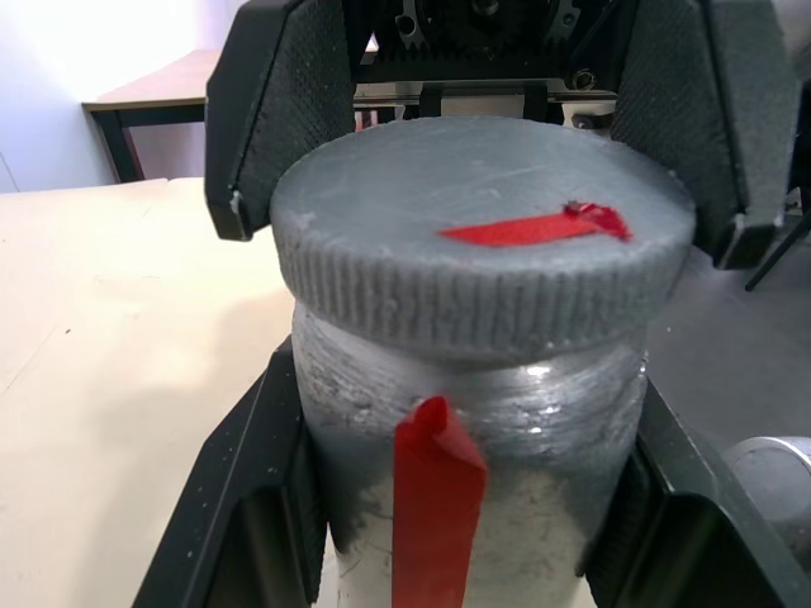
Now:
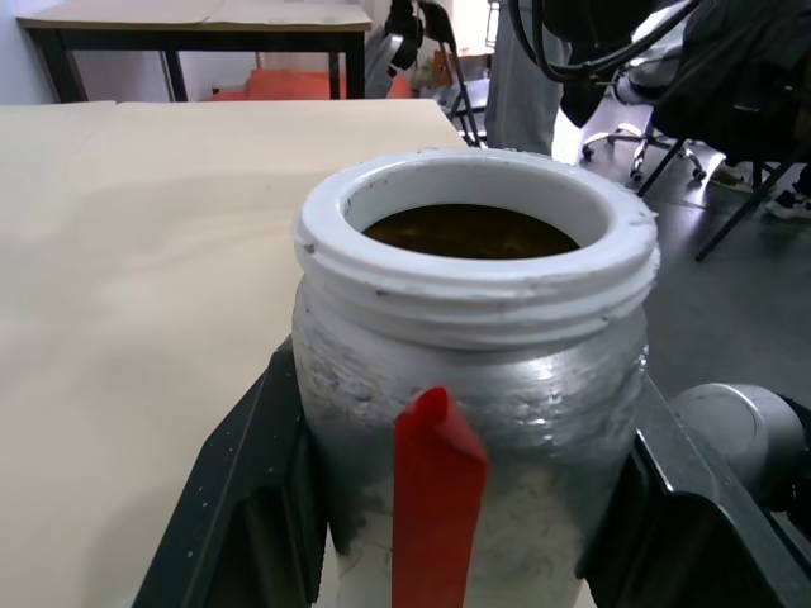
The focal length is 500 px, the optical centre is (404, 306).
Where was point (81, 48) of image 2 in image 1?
[137, 125]
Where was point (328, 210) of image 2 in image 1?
moved
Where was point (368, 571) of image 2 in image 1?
on the gripper
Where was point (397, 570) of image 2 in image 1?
on the gripper
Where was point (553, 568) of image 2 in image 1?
on the gripper
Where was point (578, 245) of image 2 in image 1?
moved
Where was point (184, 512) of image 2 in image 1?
on the gripper
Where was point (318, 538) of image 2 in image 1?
on the gripper
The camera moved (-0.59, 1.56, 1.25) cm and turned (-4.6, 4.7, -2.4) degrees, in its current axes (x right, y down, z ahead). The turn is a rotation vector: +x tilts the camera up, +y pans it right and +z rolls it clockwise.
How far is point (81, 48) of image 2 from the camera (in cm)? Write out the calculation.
In image 1: (137, 125)
Lens distortion: small
Corrected for the turn = (137, 125) rotated by (4.6, -4.7, 2.4) degrees = (80, 55)
Parallax in y = 55 - 48 = 7 px, too small to triangulate
Estimated depth ~ 104.2 cm
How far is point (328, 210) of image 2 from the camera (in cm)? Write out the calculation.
In image 1: it moved, so can't triangulate
Estimated depth ~ 6.2 cm
